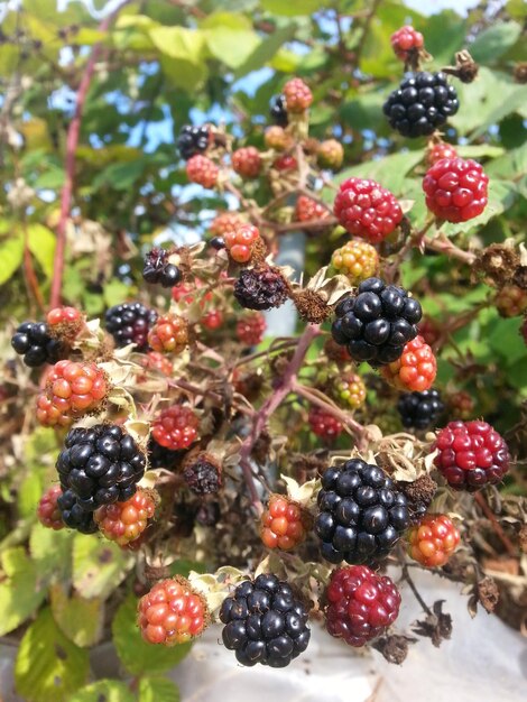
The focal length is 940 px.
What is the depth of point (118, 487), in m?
0.215
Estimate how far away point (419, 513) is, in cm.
21.8
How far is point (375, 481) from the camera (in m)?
0.209
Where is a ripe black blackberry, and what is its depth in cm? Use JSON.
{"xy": [359, 514], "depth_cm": 20.6}
